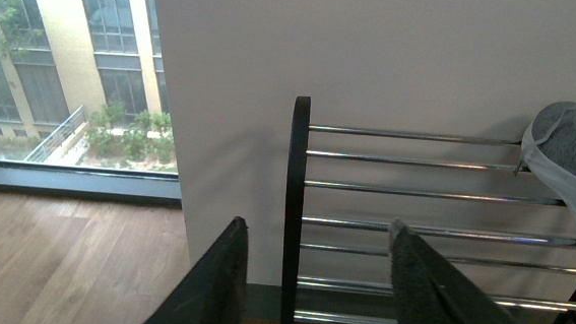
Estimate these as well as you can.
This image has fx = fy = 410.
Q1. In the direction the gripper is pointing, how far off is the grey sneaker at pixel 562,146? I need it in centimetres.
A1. Approx. 27.9 cm

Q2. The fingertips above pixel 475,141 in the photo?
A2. No

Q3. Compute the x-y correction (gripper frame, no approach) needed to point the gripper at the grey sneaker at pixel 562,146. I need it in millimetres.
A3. 283 mm to the right, then 138 mm down

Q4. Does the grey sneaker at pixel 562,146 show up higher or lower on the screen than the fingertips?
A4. Higher

